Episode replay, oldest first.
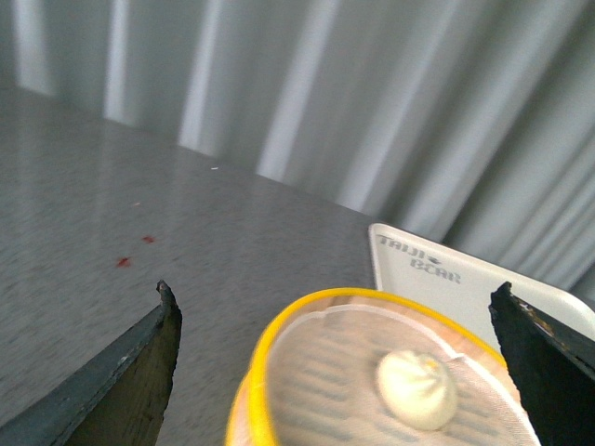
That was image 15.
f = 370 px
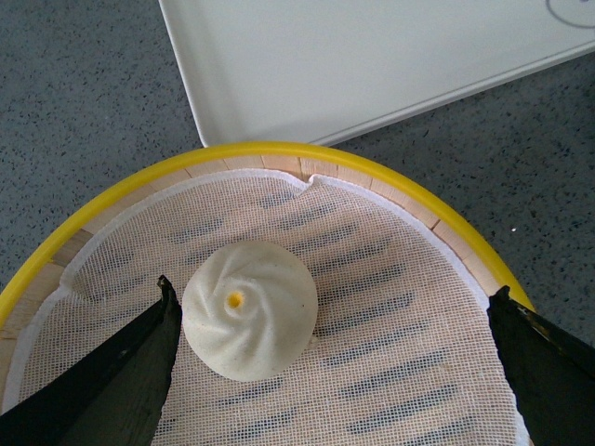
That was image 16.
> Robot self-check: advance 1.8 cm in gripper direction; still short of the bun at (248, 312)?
Yes
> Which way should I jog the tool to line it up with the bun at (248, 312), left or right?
Easy: left.
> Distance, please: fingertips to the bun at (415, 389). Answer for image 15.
That's about 18.9 cm.
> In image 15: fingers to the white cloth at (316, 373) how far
It measures 18.9 cm.
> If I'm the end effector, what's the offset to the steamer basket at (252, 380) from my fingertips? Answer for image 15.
Shift 3.4 cm left, 10.6 cm down and 5.8 cm forward.
